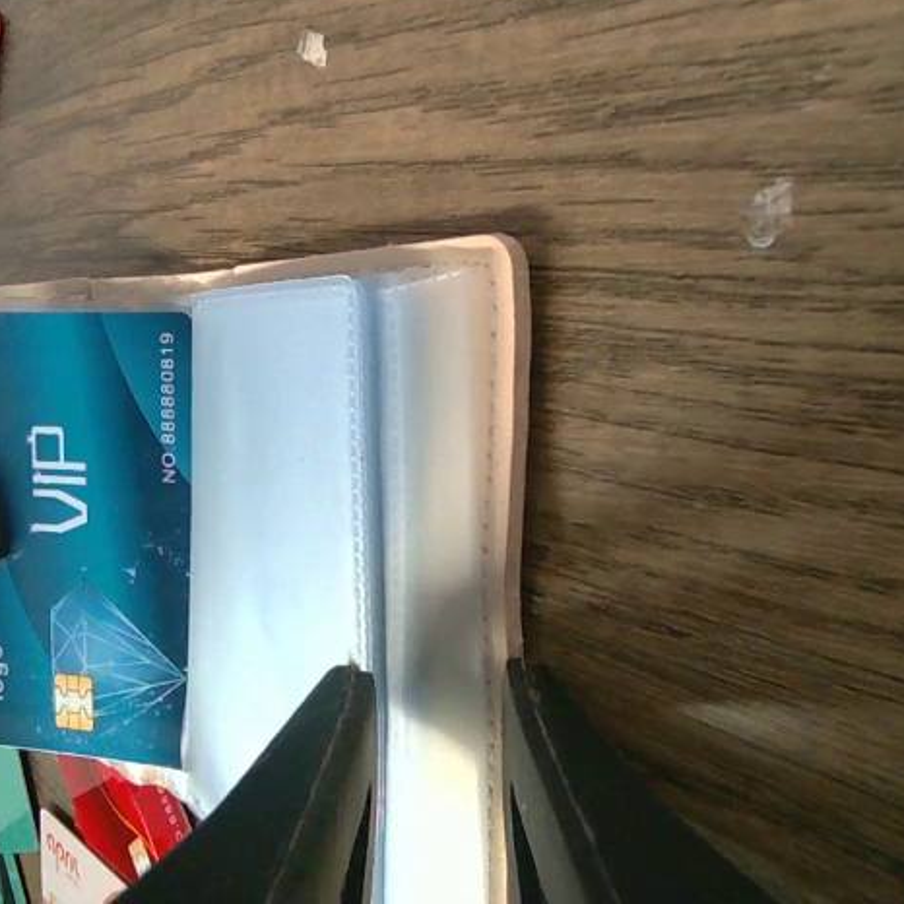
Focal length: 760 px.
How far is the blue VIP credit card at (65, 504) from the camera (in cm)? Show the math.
True size ≈ 8.3 cm
Opposite edges: (65, 313), (65, 751)
Size in pixels = 751 − 313 = 438 px
Distance = focal length × true size ÷ size in pixels = 760 × 8.3 ÷ 438 = 14.4 cm
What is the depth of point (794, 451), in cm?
7.5
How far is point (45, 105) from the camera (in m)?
0.180
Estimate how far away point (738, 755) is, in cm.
8.0
